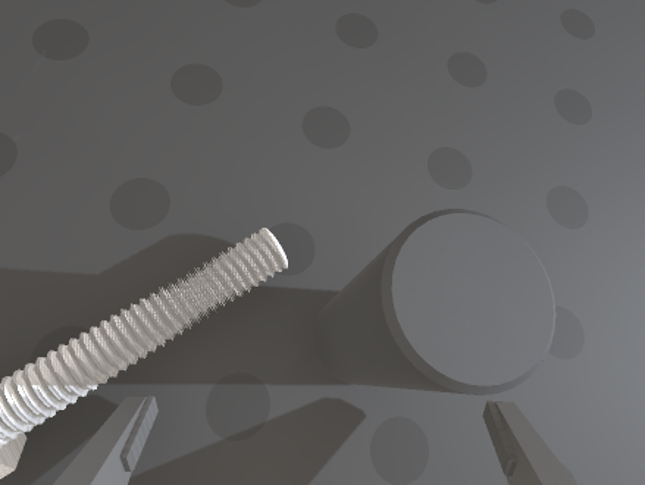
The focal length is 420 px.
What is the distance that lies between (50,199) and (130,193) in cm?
2.5

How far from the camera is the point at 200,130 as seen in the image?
0.162 m

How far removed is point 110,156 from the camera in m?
0.153

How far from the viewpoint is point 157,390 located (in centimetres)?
13.4

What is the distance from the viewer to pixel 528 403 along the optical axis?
5.92 inches

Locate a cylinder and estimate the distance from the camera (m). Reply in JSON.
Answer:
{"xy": [442, 310], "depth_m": 0.068}

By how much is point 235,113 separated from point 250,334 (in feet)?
0.281

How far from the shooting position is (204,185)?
15.5 centimetres

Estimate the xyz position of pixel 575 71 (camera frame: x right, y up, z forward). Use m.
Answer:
(0.125, 0.085, 0.203)

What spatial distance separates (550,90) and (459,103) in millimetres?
50

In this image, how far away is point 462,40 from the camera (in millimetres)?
197

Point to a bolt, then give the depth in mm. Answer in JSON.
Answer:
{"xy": [91, 362], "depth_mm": 118}

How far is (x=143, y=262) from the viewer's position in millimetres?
144

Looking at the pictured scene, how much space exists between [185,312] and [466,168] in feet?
0.407

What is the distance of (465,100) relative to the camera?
0.186m

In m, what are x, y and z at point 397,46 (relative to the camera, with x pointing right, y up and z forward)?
(0.034, 0.090, 0.189)
